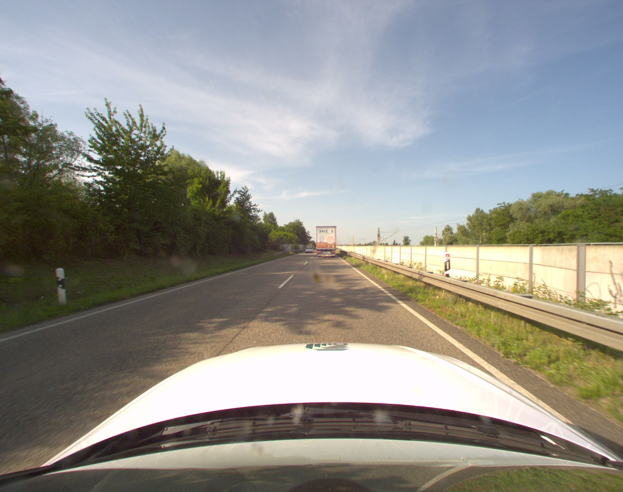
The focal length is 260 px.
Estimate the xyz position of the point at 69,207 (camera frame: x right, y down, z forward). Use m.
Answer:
(-10.46, -1.66, 11.73)

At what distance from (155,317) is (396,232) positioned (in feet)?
180

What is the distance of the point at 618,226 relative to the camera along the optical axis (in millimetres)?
37408

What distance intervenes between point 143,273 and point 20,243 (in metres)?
4.38

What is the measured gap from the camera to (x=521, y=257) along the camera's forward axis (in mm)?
15200

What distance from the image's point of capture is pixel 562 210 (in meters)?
49.0

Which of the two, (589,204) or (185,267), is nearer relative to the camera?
(185,267)

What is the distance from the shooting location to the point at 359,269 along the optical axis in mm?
16388

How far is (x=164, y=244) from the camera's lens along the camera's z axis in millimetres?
18193

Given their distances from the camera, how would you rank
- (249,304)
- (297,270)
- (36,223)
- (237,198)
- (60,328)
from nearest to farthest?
(60,328)
(249,304)
(36,223)
(297,270)
(237,198)

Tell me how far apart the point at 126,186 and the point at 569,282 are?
2198cm

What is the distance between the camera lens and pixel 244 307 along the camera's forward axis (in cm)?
663

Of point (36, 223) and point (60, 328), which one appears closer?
point (60, 328)

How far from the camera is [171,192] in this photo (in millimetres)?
15250

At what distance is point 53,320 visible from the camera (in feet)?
19.0

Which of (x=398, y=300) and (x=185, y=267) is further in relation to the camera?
(x=185, y=267)

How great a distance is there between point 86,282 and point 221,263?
12.4 meters

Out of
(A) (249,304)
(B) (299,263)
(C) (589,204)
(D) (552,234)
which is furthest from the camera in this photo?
(D) (552,234)

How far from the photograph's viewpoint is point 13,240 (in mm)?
8741

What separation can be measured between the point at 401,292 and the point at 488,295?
11.5ft

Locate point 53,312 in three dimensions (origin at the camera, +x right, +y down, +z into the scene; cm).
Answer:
(-570, 145, 601)

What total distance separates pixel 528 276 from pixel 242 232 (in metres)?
25.6

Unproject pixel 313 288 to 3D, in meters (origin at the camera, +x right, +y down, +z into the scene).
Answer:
(0.08, 1.53, 9.48)
